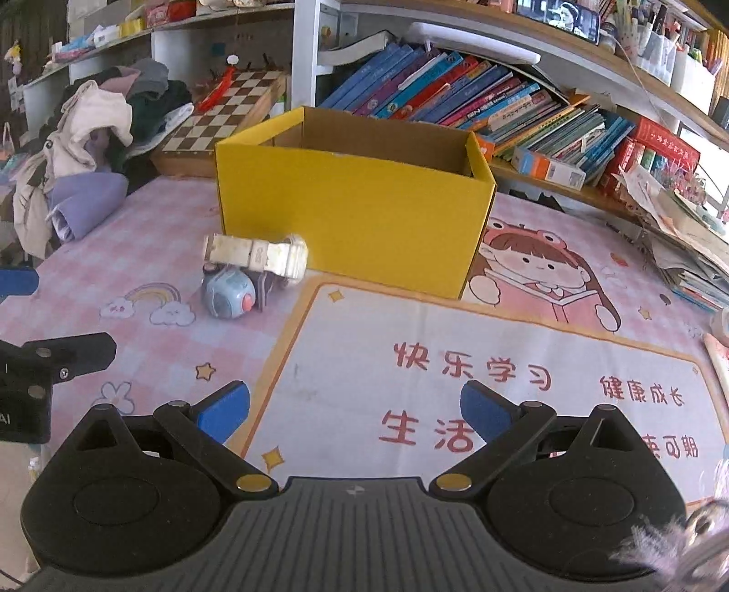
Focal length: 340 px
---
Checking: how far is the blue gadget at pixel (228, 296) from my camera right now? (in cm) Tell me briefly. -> The blue gadget at pixel (228, 296) sits about 24.4 cm away.
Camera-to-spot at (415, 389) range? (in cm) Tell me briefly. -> 23.2 cm, roughly.
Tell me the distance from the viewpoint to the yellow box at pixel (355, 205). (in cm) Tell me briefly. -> It's roughly 26.6 cm from the lens.
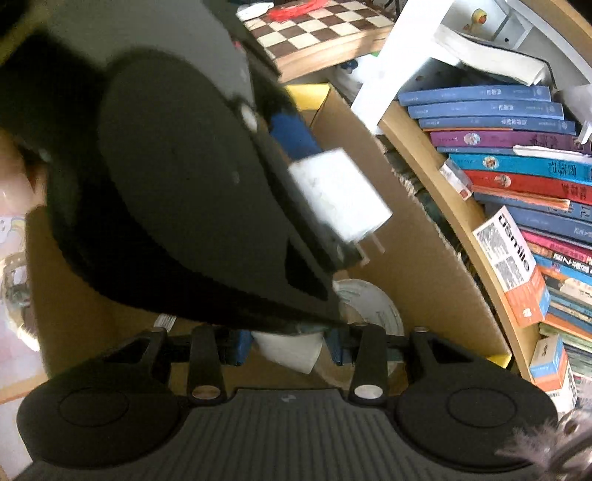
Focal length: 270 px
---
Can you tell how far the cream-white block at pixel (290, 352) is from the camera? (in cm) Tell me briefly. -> 12.7 cm from the camera.
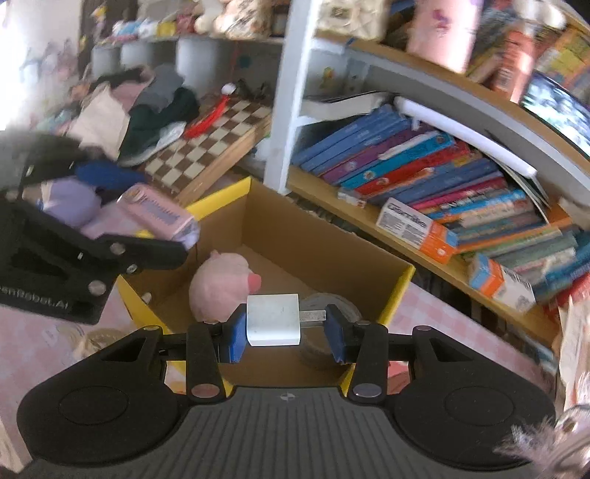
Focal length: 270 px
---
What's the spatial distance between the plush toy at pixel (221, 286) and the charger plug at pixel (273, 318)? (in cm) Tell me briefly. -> About 15.1 cm, straight-line.
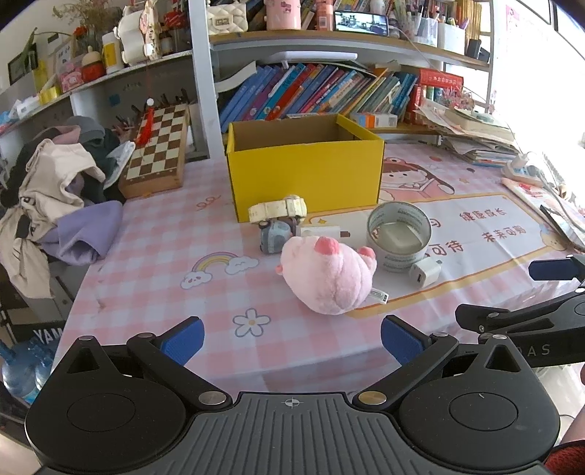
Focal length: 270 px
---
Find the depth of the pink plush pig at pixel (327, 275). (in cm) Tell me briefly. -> About 23.4 cm.
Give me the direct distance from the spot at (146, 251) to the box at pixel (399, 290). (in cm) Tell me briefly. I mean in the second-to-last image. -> Looks like 22.3 cm.
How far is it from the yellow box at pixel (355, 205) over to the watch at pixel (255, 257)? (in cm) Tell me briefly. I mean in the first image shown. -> ~8.9 cm
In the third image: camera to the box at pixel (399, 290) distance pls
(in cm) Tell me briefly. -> About 24.9 cm from the camera.
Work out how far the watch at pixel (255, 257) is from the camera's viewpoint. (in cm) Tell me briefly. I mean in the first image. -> The depth is 24.3 cm.
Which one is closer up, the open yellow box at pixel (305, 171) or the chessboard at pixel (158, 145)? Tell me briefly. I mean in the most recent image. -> The open yellow box, by the look of it.
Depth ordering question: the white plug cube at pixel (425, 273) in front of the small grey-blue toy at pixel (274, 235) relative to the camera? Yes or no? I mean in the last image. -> yes
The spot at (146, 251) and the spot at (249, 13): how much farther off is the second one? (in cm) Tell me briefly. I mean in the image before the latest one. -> Close to 23.9 cm.
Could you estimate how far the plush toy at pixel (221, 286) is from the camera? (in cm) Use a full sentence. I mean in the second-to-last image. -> The camera is 26.7 cm from the plush toy at pixel (221, 286).
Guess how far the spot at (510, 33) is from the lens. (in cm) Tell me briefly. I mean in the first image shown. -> The depth is 43.4 cm.
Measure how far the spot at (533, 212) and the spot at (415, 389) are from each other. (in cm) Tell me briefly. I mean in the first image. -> Roughly 42.3 cm.
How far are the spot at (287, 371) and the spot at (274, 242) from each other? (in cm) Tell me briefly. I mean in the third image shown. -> About 17.5 cm apart.
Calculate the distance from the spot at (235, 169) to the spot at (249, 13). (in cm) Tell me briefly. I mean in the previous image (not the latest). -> It comes to 35.5 cm.
